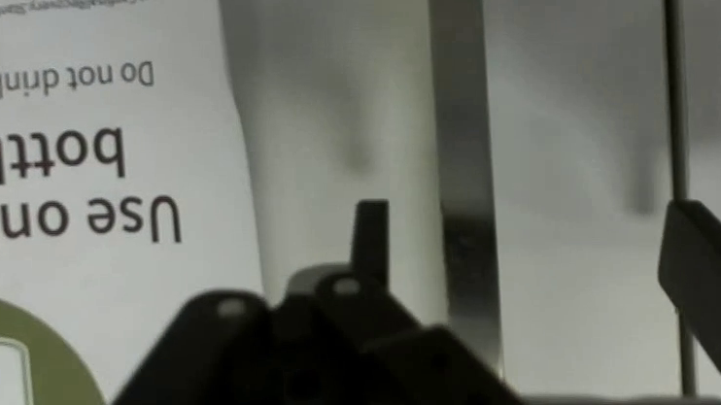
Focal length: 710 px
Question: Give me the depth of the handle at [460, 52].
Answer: approx. 166 mm

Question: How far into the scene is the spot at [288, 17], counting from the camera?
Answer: approx. 194 mm

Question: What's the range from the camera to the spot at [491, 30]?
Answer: approx. 186 mm

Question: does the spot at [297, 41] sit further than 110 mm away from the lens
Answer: yes

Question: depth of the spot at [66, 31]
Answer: approx. 203 mm

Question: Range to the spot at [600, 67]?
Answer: approx. 183 mm

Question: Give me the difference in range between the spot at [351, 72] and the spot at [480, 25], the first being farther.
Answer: approx. 28 mm

